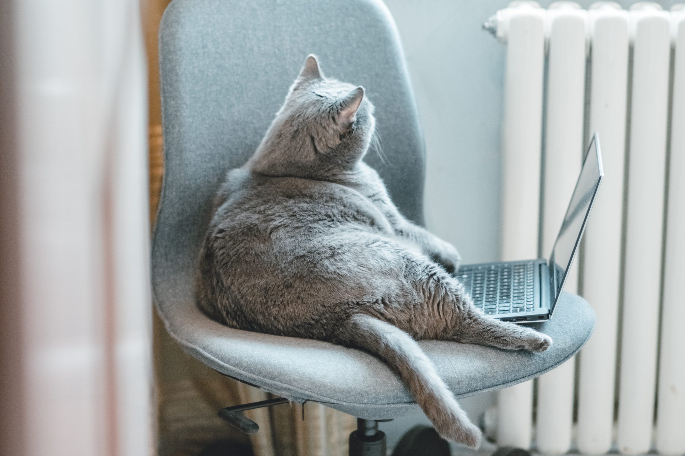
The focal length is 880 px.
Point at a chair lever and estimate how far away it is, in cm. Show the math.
Pixel: (244, 420)
Edges: (226, 420), (288, 400)
Span in pixels = sqrt((288 - 226)^2 + (420 - 400)^2) = 65 px
Real span: about 7.0 cm
Depth = focal length * real span / span in pixels = 880 * 7.0 / 65 = 94.8 cm
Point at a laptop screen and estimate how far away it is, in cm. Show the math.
Pixel: (575, 219)
Edges: (550, 316), (597, 135)
Span in pixels = sqrt((597 - 550)^2 + (316 - 135)^2) = 187 px
Real span: about 21.9 cm
Depth = focal length * real span / span in pixels = 880 * 21.9 / 187 = 103.1 cm
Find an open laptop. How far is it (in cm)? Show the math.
Pixel: (540, 274)
Edges: (493, 316), (603, 170)
Span in pixels = sqrt((603 - 493)^2 + (316 - 170)^2) = 183 px
Real span: about 21.9 cm
Depth = focal length * real span / span in pixels = 880 * 21.9 / 183 = 105.3 cm
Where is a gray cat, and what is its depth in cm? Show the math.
Pixel: (340, 252)
Edges: (255, 154), (479, 441)
Span in pixels = sqrt((479 - 255)^2 + (441 - 154)^2) = 364 px
Real span: about 41.2 cm
Depth = focal length * real span / span in pixels = 880 * 41.2 / 364 = 99.6 cm
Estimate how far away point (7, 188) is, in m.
0.829
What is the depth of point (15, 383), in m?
0.838
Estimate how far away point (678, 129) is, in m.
1.290
